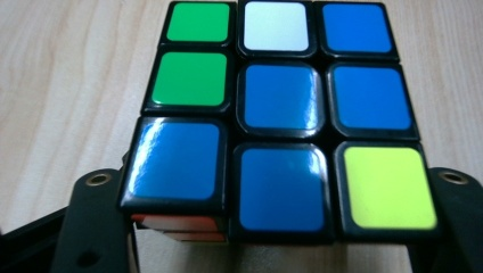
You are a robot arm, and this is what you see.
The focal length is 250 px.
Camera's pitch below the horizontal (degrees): 66
